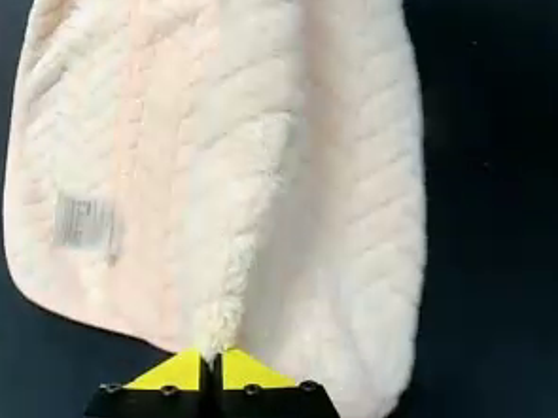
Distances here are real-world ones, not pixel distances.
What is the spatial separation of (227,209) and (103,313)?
145 mm

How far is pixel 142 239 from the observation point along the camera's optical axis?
0.23m

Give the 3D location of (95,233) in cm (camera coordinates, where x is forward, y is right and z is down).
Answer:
(22.9, -11.3, 1.6)

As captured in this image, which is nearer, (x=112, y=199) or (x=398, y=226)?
(x=398, y=226)

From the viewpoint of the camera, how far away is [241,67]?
0.463 feet

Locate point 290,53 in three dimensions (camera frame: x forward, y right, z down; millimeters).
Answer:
(141, 6, -57)

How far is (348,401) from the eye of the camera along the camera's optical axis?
161 mm

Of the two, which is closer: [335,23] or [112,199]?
[335,23]

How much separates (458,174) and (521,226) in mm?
54

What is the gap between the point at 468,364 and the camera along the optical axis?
0.22 meters

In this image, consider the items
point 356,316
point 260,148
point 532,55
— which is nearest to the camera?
point 260,148

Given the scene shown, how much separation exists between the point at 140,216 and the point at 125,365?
0.351 ft

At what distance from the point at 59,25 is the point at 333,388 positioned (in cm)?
27.7

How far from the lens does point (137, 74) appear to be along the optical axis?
221mm

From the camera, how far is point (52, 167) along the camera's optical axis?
233 mm

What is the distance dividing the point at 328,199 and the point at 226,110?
5.5 centimetres

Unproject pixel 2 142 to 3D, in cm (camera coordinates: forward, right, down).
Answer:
(25.2, -21.0, -5.0)

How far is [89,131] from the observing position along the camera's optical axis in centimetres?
22.9

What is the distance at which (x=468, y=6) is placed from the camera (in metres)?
0.21

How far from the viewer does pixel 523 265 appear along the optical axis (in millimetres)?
216

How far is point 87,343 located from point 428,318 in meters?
0.23

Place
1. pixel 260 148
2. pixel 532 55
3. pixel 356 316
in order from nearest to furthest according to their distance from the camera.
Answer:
1. pixel 260 148
2. pixel 356 316
3. pixel 532 55

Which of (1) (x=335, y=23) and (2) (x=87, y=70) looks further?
(2) (x=87, y=70)
